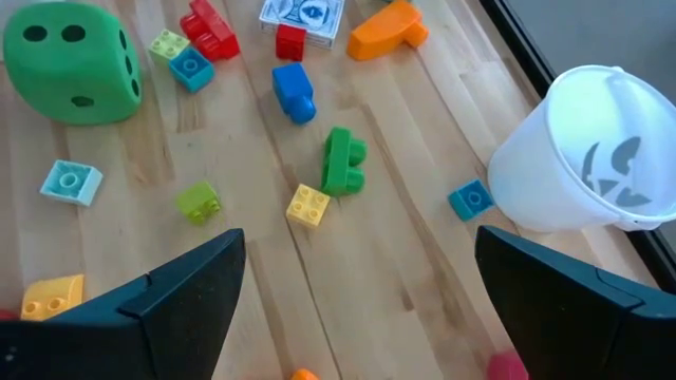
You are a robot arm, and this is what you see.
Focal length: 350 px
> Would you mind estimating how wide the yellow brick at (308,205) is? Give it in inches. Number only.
1.2
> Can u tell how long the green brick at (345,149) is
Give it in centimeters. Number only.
6.4
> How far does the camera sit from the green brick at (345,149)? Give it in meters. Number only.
0.338
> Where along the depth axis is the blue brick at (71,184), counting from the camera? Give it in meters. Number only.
0.302
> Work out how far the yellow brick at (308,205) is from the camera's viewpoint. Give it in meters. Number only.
0.324
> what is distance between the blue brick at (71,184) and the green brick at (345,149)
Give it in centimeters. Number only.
24.8
